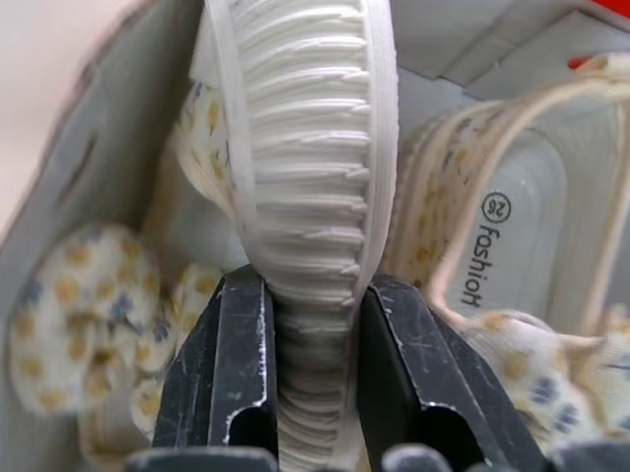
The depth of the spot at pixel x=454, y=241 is 11.0cm.
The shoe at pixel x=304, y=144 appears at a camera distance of 7.2cm.
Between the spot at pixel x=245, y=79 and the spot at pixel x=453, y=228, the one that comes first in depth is the spot at pixel x=245, y=79.
